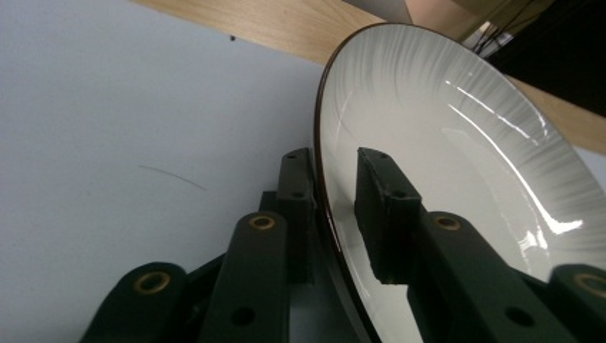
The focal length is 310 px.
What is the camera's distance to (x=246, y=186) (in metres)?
0.11

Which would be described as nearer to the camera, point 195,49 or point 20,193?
point 20,193

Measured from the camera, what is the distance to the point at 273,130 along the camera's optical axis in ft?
0.41

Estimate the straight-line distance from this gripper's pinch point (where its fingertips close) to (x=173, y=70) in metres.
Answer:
0.07

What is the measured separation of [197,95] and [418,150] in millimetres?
110

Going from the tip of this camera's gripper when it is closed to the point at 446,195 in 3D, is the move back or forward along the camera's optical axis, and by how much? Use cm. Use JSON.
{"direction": "forward", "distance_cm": 4.2}

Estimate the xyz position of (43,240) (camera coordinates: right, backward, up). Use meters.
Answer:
(-0.064, -0.076, -0.017)

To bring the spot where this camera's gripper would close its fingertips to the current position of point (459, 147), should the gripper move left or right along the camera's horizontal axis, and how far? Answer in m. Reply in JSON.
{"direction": "right", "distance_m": 0.080}

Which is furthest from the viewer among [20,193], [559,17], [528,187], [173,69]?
[559,17]

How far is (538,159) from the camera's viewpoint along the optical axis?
0.597 feet

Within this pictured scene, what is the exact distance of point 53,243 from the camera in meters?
0.08

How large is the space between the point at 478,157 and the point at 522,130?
3.4 cm

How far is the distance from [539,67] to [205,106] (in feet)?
4.38

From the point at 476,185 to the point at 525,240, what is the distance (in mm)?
38

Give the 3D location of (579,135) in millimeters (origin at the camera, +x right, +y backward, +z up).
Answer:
(323, -356, 42)

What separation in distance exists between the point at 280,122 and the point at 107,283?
3.18 inches

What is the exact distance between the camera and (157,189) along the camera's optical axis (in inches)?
3.69

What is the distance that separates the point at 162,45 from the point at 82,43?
25mm

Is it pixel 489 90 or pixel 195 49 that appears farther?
pixel 489 90

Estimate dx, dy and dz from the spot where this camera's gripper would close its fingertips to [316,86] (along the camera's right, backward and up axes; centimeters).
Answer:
(-0.4, -3.5, 4.7)

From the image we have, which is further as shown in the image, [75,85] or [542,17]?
[542,17]

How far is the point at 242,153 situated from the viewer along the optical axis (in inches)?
4.44

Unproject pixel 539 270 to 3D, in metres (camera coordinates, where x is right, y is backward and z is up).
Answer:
(0.121, -0.156, -0.051)

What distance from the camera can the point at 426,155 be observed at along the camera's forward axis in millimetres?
162

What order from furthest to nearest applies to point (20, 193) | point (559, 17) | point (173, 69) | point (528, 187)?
point (559, 17), point (528, 187), point (173, 69), point (20, 193)

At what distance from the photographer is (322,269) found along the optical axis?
100mm

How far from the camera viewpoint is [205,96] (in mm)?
116
